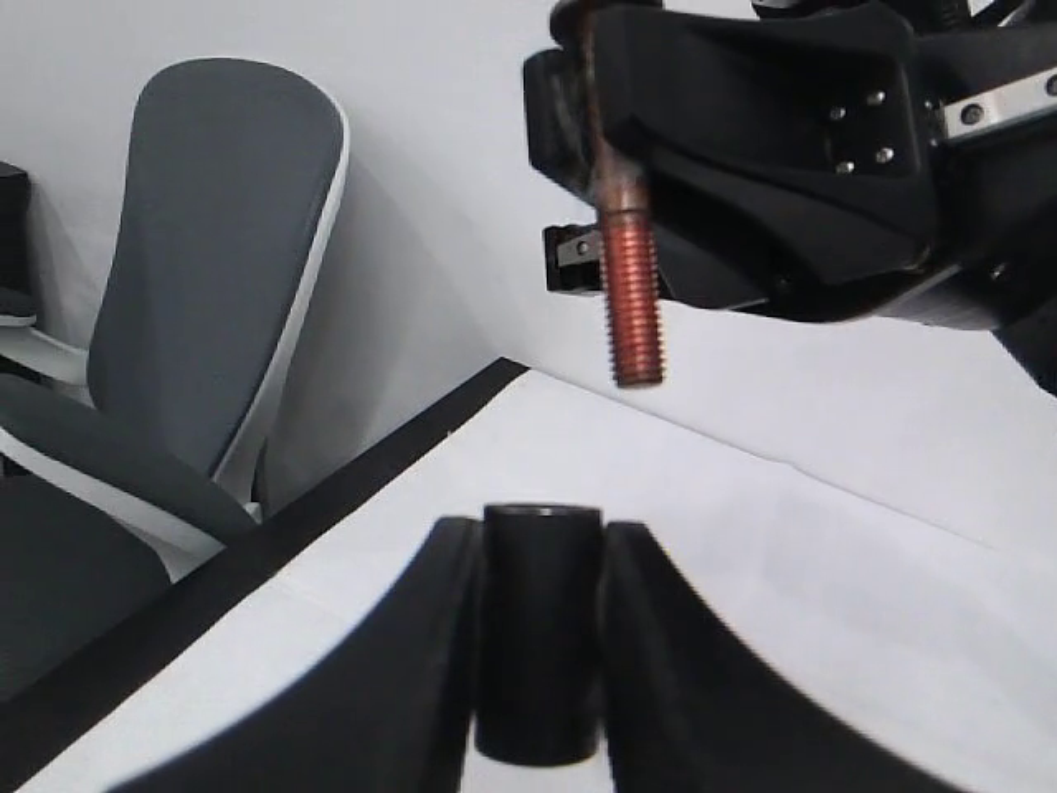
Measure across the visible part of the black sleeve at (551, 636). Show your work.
True span ≈ 1.5 cm
Edges: (482, 633), (597, 638)
Span in pixels = √((597 − 482)² + (638 − 633)²) = 115 px
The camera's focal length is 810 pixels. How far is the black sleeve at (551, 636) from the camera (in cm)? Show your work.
Depth = focal length × true span / span in pixels = 810 × 1.5 / 115 = 10.6 cm
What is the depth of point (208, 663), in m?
0.471
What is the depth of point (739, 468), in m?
0.727
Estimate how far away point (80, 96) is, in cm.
98.6
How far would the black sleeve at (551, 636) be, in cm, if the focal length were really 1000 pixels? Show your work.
Depth = focal length × true span / span in pixels = 1000 × 1.5 / 115 = 13.0 cm
